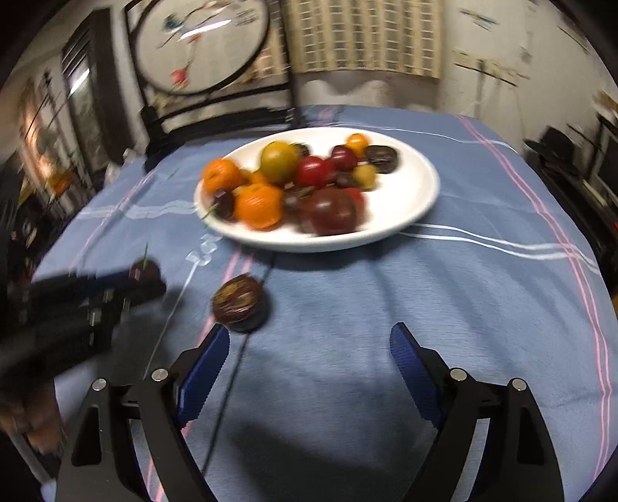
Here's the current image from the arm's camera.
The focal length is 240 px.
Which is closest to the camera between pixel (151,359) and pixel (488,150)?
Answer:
pixel (151,359)
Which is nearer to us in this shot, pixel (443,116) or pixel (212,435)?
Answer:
pixel (212,435)
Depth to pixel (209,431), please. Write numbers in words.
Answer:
one hundred seven millimetres
